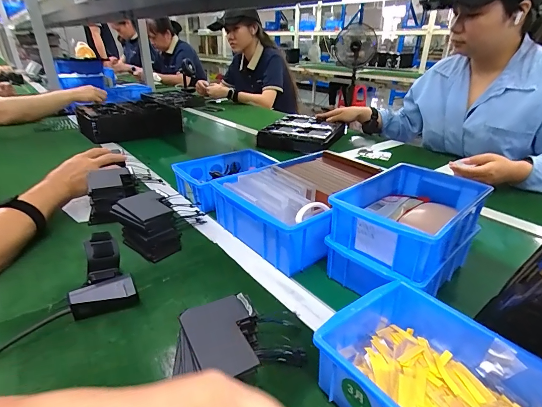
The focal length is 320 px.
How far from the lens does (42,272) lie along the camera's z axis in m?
0.443

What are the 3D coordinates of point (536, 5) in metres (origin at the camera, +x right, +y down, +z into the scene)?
(0.625, -0.466, 0.762)

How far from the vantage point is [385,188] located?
49.6 centimetres

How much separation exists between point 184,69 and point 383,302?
2086 millimetres

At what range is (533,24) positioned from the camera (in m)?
0.794

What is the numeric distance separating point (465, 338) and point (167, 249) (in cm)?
38.3

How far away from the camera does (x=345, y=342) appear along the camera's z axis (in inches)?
12.06

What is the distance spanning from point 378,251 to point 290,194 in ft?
0.580

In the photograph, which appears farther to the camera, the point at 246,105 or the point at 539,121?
the point at 246,105

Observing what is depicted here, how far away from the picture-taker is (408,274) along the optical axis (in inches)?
13.75

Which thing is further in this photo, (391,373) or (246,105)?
(246,105)

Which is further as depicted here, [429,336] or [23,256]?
[23,256]

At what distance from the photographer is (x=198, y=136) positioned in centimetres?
130.3

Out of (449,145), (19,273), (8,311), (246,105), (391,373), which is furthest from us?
(246,105)

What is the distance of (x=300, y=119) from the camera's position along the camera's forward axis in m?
1.156

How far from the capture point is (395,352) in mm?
306

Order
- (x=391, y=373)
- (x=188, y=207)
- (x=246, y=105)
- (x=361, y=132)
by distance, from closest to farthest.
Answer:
(x=391, y=373), (x=188, y=207), (x=361, y=132), (x=246, y=105)

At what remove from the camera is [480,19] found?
0.760 metres

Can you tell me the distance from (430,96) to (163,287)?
961 millimetres

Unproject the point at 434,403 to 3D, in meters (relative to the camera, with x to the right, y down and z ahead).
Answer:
(0.132, 0.161, 0.261)

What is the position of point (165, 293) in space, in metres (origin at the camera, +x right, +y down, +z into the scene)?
(-0.134, 0.115, 0.412)

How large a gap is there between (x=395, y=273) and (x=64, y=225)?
0.532 metres

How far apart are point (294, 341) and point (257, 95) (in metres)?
1.493
